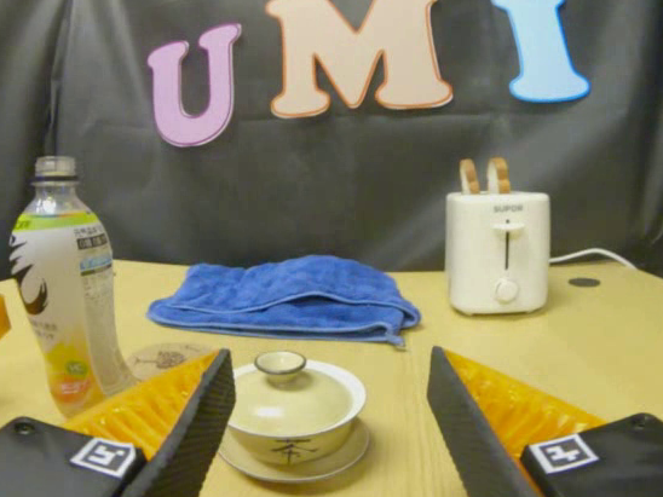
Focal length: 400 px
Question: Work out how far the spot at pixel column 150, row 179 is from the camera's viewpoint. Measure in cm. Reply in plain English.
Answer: From the lens, the spot at pixel column 150, row 179 is about 90.4 centimeters away.

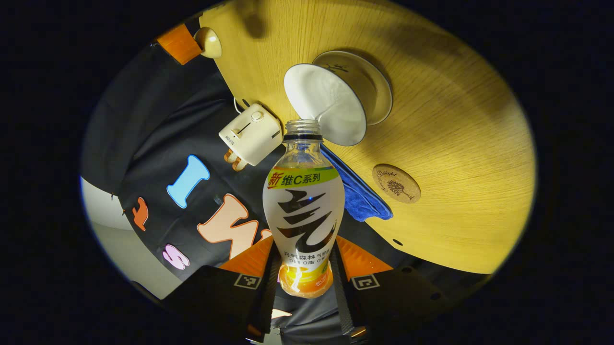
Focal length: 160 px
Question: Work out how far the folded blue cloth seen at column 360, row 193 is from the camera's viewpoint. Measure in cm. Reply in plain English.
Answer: From the lens, the folded blue cloth seen at column 360, row 193 is about 37.4 centimeters away.

